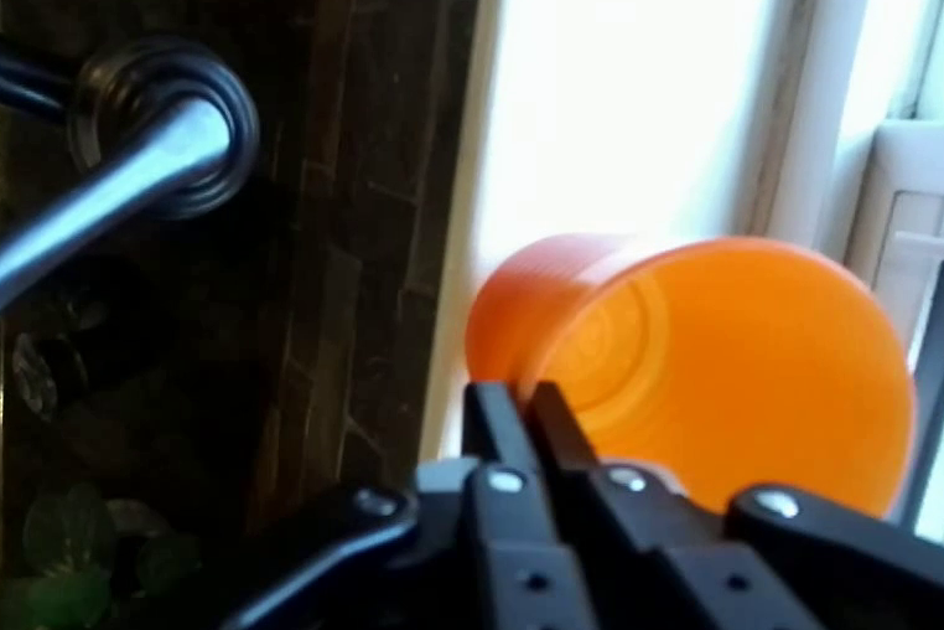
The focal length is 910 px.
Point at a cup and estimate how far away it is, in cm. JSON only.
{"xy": [747, 361], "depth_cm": 20.0}
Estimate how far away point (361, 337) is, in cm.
37.2
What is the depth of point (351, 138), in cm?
38.3
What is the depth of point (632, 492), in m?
0.125
